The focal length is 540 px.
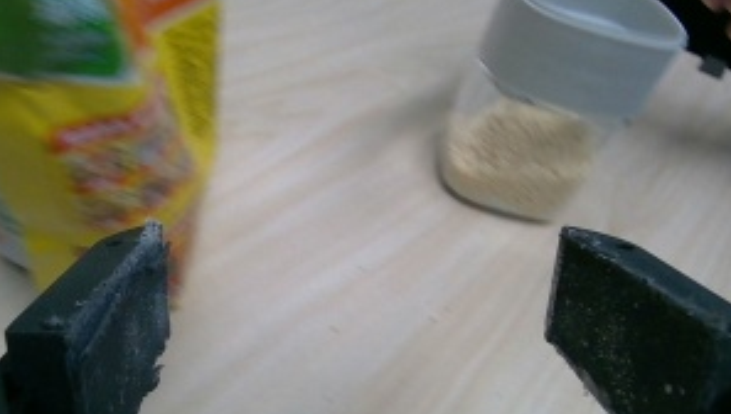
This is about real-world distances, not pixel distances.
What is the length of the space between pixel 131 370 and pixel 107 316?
15 millimetres

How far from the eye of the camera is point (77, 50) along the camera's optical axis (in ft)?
0.36

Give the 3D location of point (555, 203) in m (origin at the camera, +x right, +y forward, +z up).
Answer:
(0.096, 0.286, 0.002)

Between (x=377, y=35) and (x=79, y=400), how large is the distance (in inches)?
15.48

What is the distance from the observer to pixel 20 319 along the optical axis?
0.202ft

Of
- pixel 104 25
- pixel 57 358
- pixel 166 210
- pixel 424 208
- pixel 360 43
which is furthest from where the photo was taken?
pixel 360 43

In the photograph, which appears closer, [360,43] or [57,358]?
[57,358]

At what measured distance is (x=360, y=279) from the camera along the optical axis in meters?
0.23

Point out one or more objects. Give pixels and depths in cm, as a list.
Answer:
- pouch [97,87]: 11.8 cm

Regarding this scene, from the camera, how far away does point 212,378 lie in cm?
18.2

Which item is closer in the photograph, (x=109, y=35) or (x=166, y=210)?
(x=109, y=35)

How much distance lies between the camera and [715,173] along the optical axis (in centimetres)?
38.9

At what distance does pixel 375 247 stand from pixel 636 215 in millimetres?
170

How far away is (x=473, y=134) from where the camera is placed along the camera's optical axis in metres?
0.28

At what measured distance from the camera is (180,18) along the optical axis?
0.15 meters

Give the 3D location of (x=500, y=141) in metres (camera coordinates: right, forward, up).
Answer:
(0.065, 0.268, 0.031)

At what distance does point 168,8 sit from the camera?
0.14 metres

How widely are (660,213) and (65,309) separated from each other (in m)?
0.34
